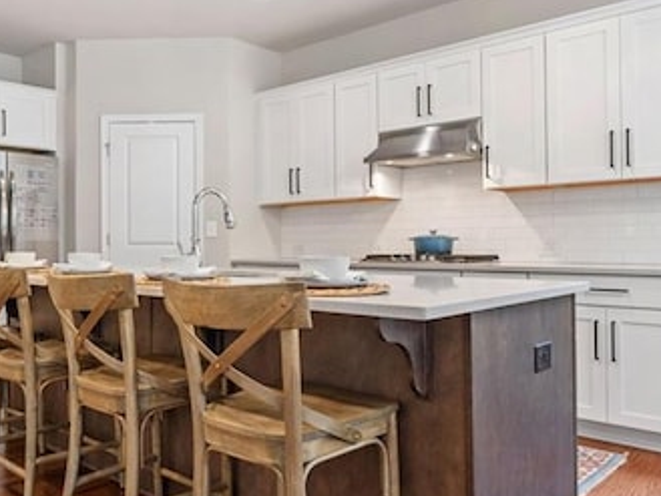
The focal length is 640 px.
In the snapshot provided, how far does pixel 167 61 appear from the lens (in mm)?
5208

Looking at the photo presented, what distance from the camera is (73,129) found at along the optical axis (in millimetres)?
5195

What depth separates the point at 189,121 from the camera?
17.1 ft

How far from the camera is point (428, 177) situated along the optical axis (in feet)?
15.9

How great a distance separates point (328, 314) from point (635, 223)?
105 inches

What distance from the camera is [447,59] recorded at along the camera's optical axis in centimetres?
442

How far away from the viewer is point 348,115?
16.1 ft

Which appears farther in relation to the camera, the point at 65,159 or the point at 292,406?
the point at 65,159

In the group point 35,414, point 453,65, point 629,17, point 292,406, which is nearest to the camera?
point 292,406

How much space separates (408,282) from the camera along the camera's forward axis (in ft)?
8.03

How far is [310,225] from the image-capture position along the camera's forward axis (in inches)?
217

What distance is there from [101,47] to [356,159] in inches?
93.1

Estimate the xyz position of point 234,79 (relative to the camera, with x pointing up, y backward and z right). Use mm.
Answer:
(1416, -5304, -820)

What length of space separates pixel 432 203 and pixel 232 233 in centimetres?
162

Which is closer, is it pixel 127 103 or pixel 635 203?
pixel 635 203

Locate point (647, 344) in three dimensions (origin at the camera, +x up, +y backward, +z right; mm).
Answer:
(-473, -3457, 1534)

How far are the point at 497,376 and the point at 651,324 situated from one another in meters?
1.90

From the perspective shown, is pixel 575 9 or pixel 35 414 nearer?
pixel 35 414

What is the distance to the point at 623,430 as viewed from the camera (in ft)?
11.9

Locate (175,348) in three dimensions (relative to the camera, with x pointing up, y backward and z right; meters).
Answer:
(-0.40, -2.50, -0.62)

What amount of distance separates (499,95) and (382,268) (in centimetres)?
130

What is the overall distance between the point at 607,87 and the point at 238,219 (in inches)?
111

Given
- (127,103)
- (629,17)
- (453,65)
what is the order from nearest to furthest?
(629,17) → (453,65) → (127,103)
